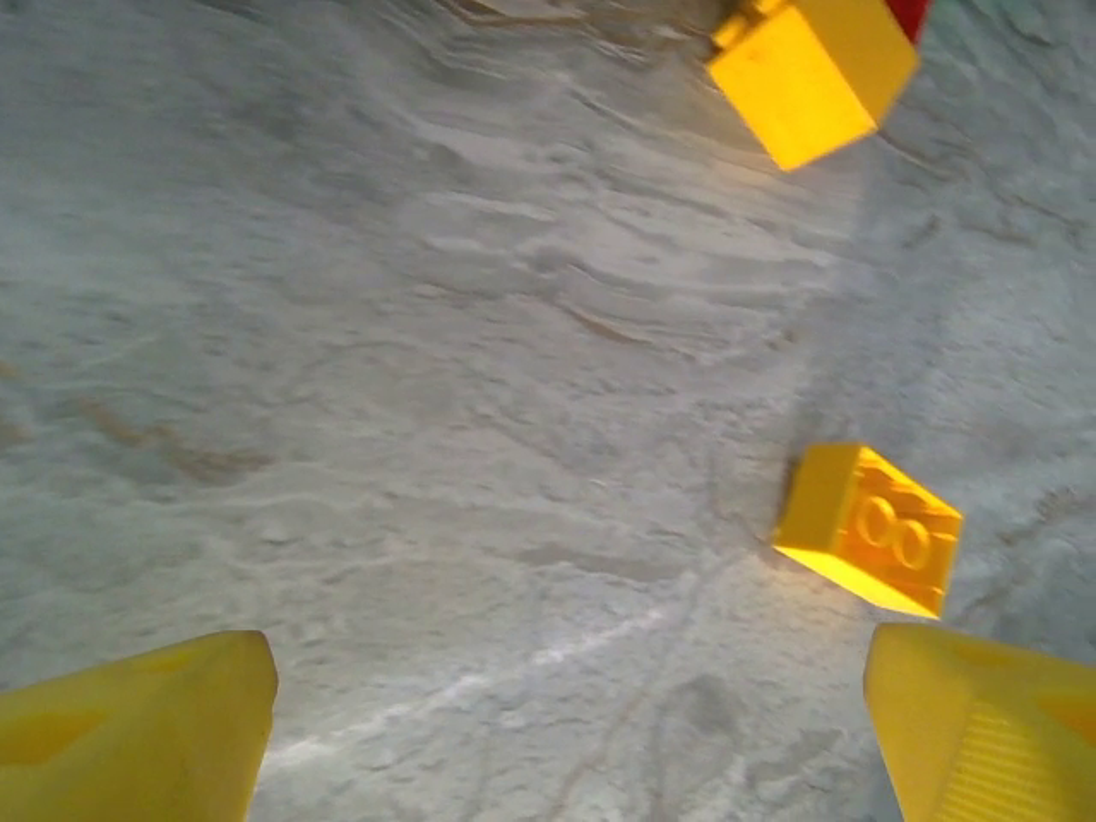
Input: Could a parallel gripper set to 8 cm close around the yellow lego at x=865, y=531? Return a boolean.
Output: true
Input: Could you tell me how long the yellow lego at x=865, y=531 is in the real world? I need it in cm.
Output: 5.3 cm
